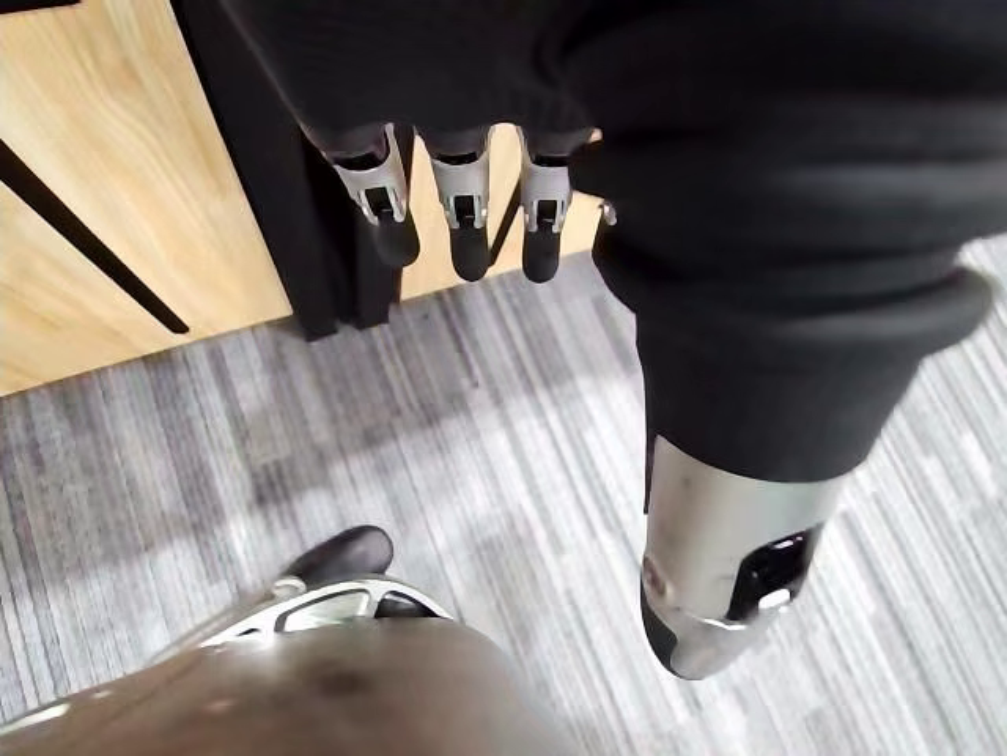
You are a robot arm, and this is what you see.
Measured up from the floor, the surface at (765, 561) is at 0.57 m.
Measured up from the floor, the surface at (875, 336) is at 0.61 m.
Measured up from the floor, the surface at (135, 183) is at 0.32 m.
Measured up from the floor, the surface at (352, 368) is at 0.00 m.
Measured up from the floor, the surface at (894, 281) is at 0.61 m.
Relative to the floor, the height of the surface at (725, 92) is 0.62 m.
